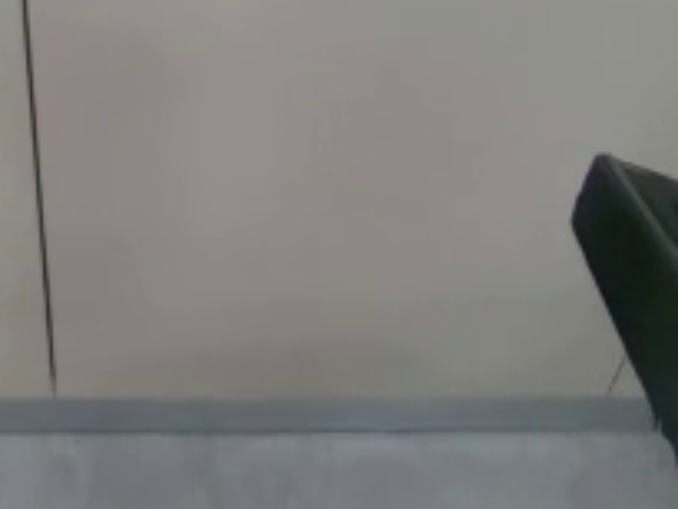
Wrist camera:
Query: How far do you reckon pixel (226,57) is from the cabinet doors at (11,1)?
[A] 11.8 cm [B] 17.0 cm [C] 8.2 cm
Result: [A]
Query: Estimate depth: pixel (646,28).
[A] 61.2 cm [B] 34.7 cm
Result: [A]
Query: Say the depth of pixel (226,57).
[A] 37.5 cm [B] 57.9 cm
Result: [B]
